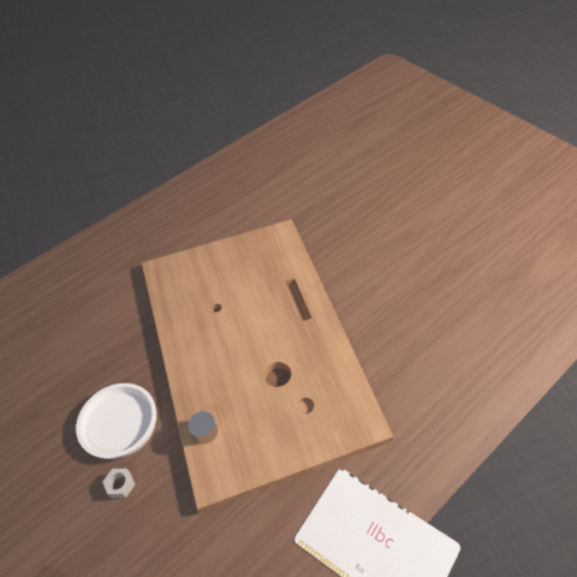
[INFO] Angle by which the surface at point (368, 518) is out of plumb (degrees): 90
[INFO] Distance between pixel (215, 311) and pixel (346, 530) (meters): 0.191
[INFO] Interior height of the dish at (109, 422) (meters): 0.007
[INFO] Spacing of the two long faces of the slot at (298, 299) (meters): 0.008
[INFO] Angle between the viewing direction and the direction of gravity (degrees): 37
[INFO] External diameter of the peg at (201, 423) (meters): 0.018
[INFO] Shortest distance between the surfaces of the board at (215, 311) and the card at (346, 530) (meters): 0.005
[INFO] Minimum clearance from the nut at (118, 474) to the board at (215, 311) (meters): 0.036
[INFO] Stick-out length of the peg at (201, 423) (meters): 0.013
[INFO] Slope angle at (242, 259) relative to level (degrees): 0
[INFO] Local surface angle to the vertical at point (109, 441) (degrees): 90
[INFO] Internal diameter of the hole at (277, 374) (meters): 0.020
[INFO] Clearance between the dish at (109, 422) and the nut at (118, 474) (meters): 0.008
